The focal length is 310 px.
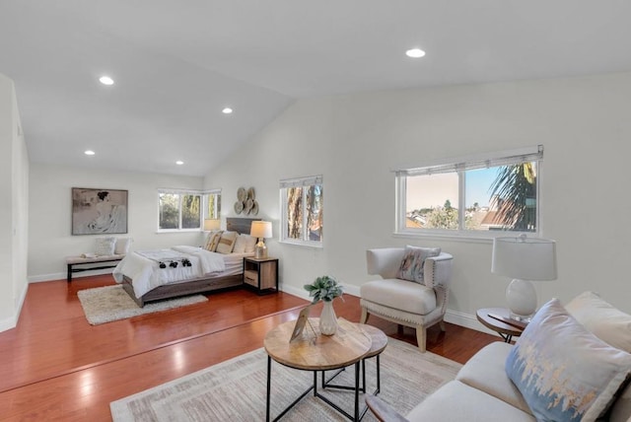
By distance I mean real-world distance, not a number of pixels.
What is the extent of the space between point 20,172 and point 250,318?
3.60 m

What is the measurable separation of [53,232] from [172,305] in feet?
11.3

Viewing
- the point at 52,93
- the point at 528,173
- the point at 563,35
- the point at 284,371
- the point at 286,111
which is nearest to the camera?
the point at 563,35

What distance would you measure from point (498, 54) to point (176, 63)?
3.16 meters

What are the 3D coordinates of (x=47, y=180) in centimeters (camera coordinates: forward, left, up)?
(579, 500, 56)

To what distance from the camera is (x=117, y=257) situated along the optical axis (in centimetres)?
611

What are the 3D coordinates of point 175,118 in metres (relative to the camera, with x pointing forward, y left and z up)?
(4.71, 2.12, 1.40)

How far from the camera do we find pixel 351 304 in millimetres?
4027

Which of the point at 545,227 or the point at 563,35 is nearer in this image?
the point at 563,35

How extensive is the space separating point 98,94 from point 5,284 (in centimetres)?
238

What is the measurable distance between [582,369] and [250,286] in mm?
4654

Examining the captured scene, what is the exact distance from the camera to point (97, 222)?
6.27 meters

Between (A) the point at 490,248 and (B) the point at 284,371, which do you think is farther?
(A) the point at 490,248

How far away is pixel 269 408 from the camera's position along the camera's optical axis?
1.87 meters

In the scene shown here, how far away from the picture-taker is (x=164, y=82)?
379 cm

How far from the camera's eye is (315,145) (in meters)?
4.66

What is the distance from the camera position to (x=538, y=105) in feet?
9.12

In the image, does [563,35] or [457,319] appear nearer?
[563,35]

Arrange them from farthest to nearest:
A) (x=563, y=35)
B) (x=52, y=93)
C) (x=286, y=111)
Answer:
(x=286, y=111), (x=52, y=93), (x=563, y=35)

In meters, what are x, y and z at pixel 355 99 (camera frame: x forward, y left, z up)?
(4.15, -0.53, 1.50)

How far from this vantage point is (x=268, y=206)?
542 centimetres

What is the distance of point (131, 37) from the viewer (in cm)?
287

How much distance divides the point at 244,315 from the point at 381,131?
2916 mm
